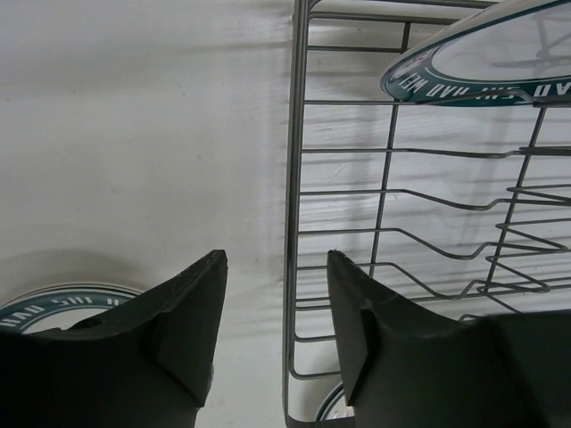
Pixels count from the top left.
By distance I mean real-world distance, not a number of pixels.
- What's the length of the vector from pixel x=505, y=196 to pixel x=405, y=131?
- Taking depth into account, pixel x=505, y=196 and pixel x=405, y=131 are 0.116 metres apart.
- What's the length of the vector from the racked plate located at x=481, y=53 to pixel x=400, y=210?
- Taking depth into account, the racked plate located at x=481, y=53 and pixel x=400, y=210 are 0.121 metres apart.
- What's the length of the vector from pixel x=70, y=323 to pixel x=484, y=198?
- Taking depth into account, pixel x=70, y=323 and pixel x=484, y=198 are 0.346 metres apart.
